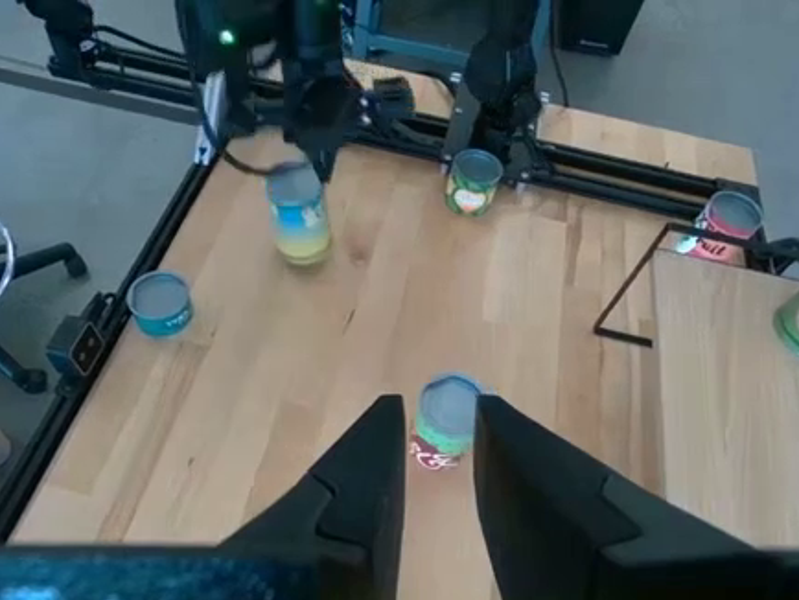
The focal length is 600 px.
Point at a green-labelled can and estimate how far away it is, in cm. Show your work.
Position in the image: (475, 172)
Edges: (462, 214), (482, 151)
Size in the image = sqrt((482 - 462)^2 + (214 - 151)^2) = 66 px
Actual size ≈ 8.5 cm
Depth = focal length * actual size / size in the image = 600 * 8.5 / 66 = 77.3 cm
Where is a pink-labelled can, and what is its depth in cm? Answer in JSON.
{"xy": [729, 218], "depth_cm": 72.6}
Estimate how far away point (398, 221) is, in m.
0.77
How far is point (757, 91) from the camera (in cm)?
245.2
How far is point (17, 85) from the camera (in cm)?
209.7
